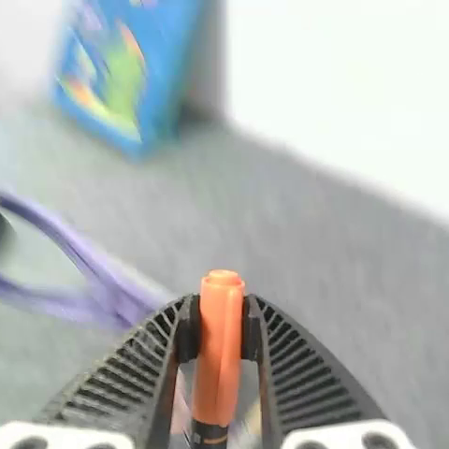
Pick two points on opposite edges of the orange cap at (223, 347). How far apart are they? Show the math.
Physical size ≈ 1.2 cm
Opposite edges: (200, 346), (240, 349)
Size in pixels = √((240 - 200)² + (349 - 346)²) = 40 px
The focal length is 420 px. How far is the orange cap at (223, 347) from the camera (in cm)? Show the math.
Distance from the camera = focal length × physical size / size in pixels = 420 × 1.2 / 40 = 12.6 cm
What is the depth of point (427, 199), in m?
0.485
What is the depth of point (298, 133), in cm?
54.9
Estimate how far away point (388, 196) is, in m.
0.514
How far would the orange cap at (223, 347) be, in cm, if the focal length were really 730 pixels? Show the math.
Distance from the camera = focal length × physical size / size in pixels = 730 × 1.2 / 40 = 21.9 cm
